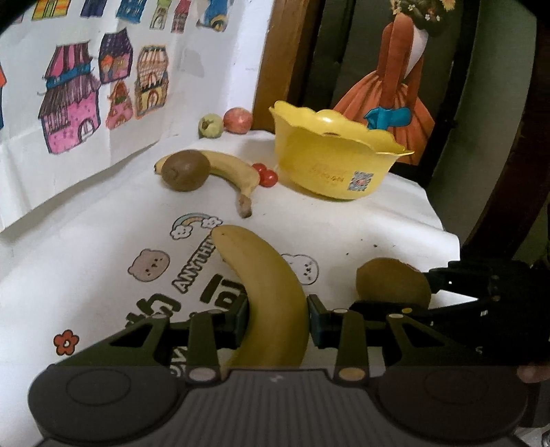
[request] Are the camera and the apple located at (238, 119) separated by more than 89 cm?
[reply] No
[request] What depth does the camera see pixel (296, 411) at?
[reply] 4.7 cm
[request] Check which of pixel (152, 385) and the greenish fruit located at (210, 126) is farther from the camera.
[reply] The greenish fruit located at (210, 126)
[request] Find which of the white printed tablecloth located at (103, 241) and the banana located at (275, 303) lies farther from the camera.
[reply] The white printed tablecloth
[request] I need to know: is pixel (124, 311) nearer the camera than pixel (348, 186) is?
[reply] Yes
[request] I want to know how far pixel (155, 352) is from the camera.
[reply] 6.7 cm
